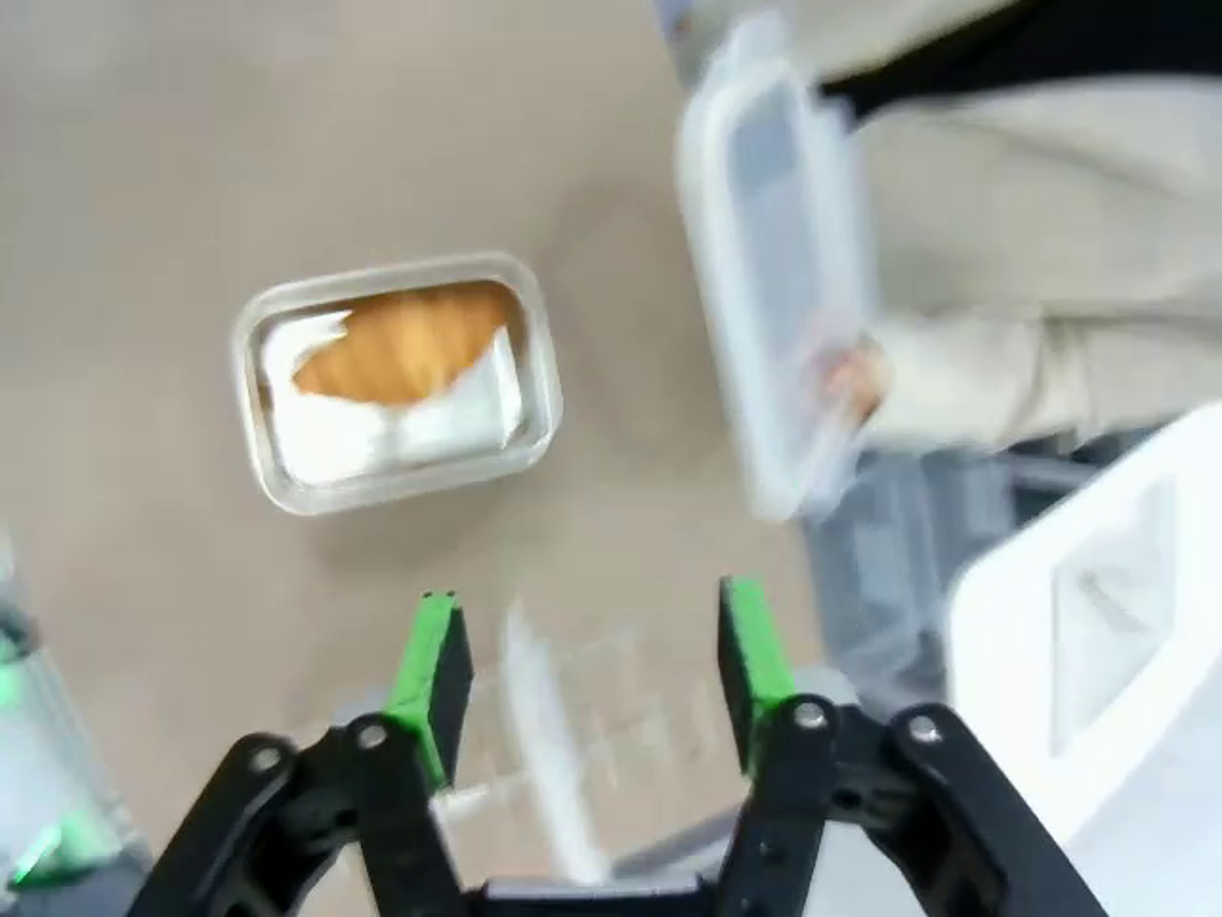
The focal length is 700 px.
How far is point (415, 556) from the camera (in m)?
0.46
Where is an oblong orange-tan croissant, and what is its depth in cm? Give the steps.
Pixel: (409, 342)
Edge pixels: (397, 292), (411, 402)
Span in pixels = √((411 − 397)² + (402 − 292)²) = 111 px
Physical span ≈ 6.9 cm
Distance = focal length × physical span ÷ span in pixels = 700 × 6.9 ÷ 111 = 43.5 cm
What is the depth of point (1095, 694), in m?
0.80
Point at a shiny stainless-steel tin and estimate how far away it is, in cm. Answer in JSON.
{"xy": [308, 297], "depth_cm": 38.9}
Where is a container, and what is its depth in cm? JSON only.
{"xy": [506, 392], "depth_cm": 47.3}
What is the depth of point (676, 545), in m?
0.53
